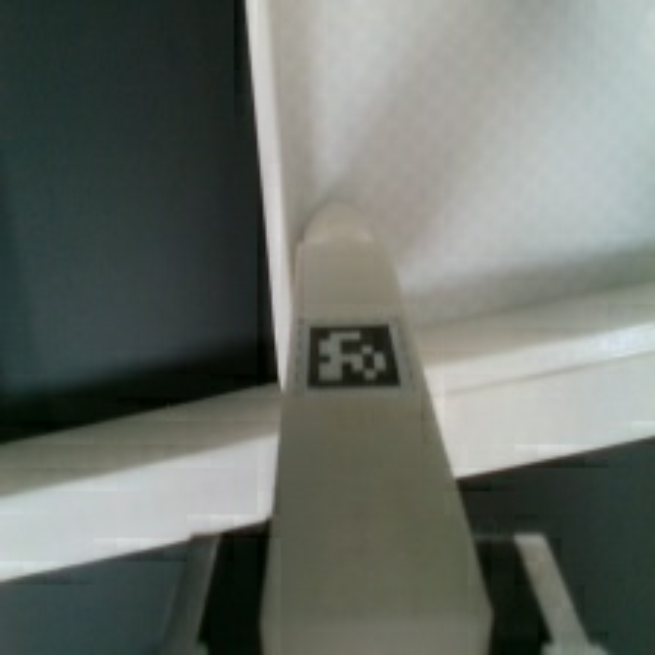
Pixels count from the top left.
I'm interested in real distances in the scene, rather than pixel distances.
**What's the spatial distance between the spot at pixel 460,416 and the spot at pixel 369,86?**
8.0 centimetres.

**What's the spatial distance between the spot at pixel 200,375 and the spot at pixel 326,92?**
8.6 centimetres.

**What's the spatial distance between the spot at pixel 238,109 and the spot at pixel 530,469?**
15.9 centimetres.

**Which of the spot at pixel 530,469 and the spot at pixel 326,92 is at the front, depth-wise?**
The spot at pixel 326,92.

**I'd like the distance from the camera to the spot at pixel 369,86.**
18.0 centimetres.

**Is the camera more than 10 centimetres away from the spot at pixel 238,109? Yes or no?**
Yes.

**Say the depth of the spot at pixel 200,375.**
19.9 centimetres.

**Looking at this photo, what's the depth of the spot at pixel 378,223?**
19.0 centimetres.

